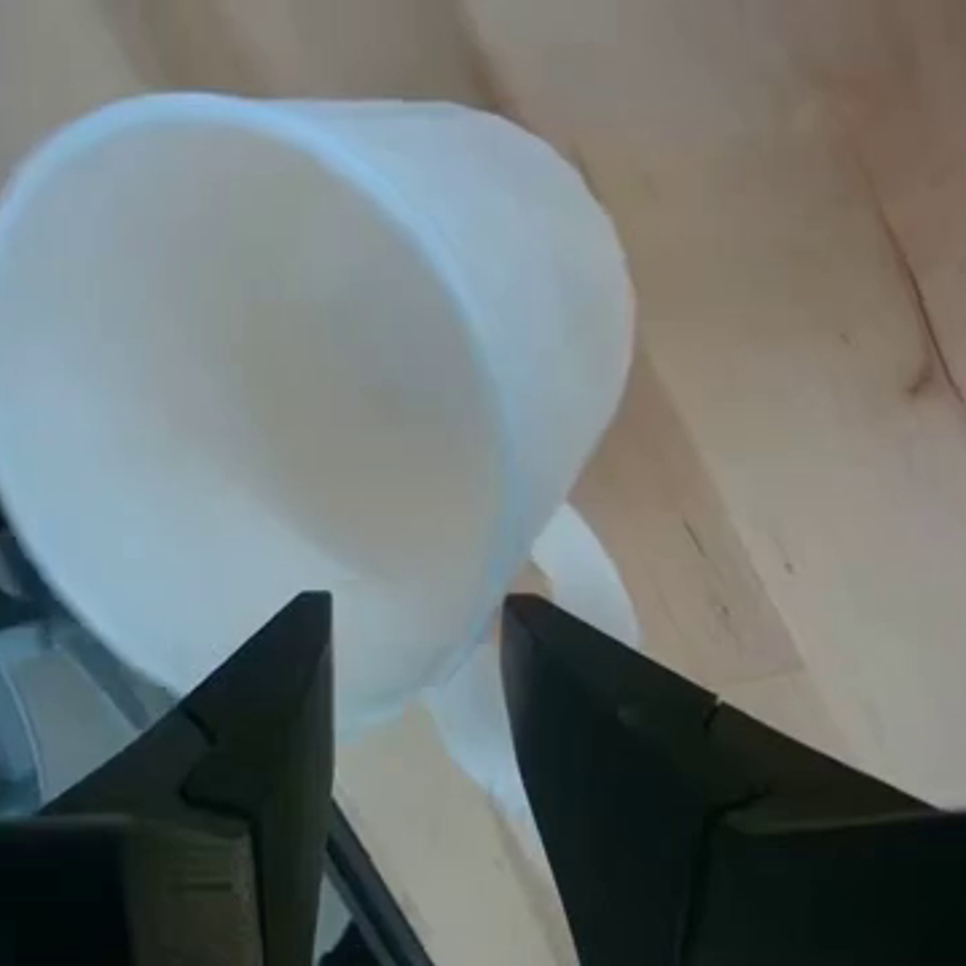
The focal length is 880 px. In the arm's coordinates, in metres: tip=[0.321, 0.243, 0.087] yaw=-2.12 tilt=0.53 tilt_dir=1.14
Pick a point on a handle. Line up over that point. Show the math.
Handle: pixel (591, 570)
Going straight down, the gripper lands at: (631, 418)
Offset right in the image ~ -0.001 m
Offset up in the image ~ -0.029 m
Image right, in the arm's axes = (cos(yaw), sin(yaw)) = (cos(-2.12), sin(-2.12)) = (-0.522, -0.853)
Image up, in the arm's axes = (-sin(yaw), cos(yaw)) = (0.853, -0.522)
Move = offset right * image right + offset up * image up = -0.001 * (-0.522, -0.853) + (-0.029) * (0.853, -0.522) = (-0.024, 0.016) m
Goal = tip + move = (0.321, 0.243) + (-0.024, 0.016) = (0.297, 0.259) m
Length of the move = sqrt((-0.024)**2 + 0.016**2) = 0.029 m
Lined up before moving (within 0.02 m)? 0.029 >= 0.02, so no
